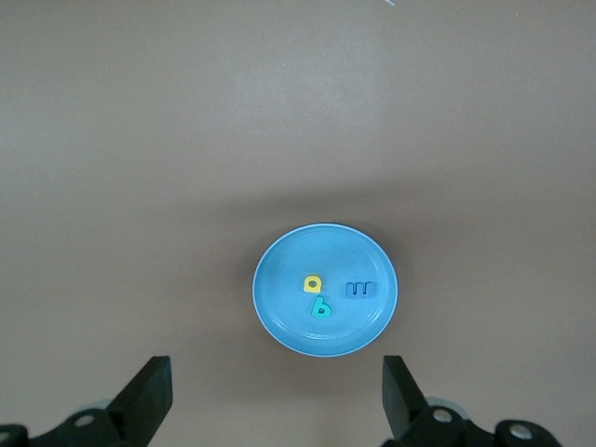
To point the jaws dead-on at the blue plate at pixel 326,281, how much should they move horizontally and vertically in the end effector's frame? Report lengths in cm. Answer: right by 4.6 / down by 4.4
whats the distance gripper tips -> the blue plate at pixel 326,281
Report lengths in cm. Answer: 34.7
